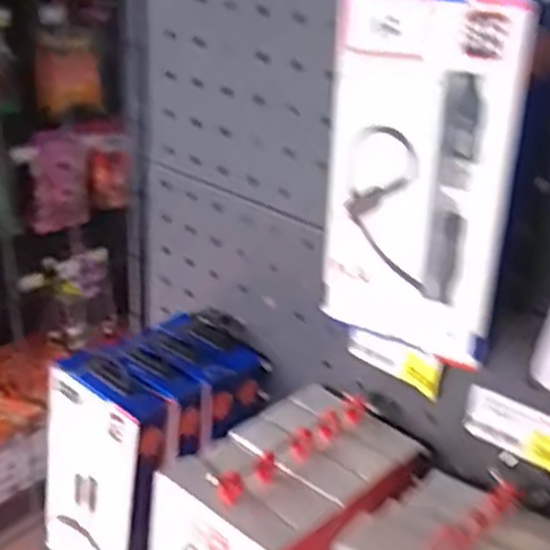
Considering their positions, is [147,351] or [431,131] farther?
[147,351]

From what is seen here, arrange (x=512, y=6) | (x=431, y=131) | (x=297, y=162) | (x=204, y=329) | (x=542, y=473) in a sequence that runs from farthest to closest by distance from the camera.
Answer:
(x=204, y=329) → (x=297, y=162) → (x=542, y=473) → (x=431, y=131) → (x=512, y=6)

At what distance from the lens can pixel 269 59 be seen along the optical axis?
1.528 ft

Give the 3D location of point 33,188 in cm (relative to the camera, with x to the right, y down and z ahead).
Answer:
(-60.8, -21.9, 201.4)

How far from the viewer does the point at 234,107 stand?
490 mm

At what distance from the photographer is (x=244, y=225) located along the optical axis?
51.2 cm

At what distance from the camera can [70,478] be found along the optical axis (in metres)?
0.513

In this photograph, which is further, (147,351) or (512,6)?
(147,351)

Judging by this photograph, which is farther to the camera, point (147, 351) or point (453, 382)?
point (147, 351)

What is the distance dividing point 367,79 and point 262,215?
0.537ft

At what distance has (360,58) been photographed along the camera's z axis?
0.346m

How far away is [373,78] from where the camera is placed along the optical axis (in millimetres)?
346

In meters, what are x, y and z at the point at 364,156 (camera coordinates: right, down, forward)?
(0.039, -0.052, 0.359)

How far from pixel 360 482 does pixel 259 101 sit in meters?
0.226

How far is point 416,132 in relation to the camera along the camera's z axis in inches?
13.45

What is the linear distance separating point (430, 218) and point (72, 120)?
174.8cm

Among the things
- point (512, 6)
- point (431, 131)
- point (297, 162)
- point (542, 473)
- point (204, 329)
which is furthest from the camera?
point (204, 329)

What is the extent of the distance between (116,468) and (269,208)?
185 millimetres

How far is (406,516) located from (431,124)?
0.608 feet

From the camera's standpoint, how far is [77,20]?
1.870m

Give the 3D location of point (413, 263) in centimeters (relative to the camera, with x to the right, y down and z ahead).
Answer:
(6.1, -0.5, 35.9)

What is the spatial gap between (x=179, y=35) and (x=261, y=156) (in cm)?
9.1

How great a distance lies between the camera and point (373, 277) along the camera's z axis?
0.381 metres
